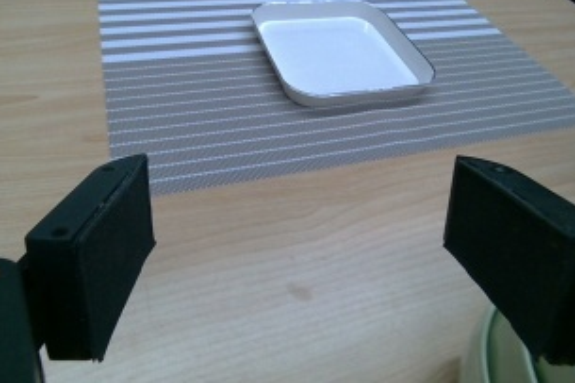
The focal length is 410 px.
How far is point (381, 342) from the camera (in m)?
0.229
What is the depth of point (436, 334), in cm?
23.6
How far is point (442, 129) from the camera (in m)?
0.354
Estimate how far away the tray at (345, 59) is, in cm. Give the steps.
Real size ≈ 14.7 cm
Edges: (267, 54), (416, 50)
Size in pixels = sqrt((416 - 267)^2 + (54 - 50)^2) = 149 px
Distance = focal length * real size / size in pixels = 410 * 14.7 / 149 = 40.4 cm
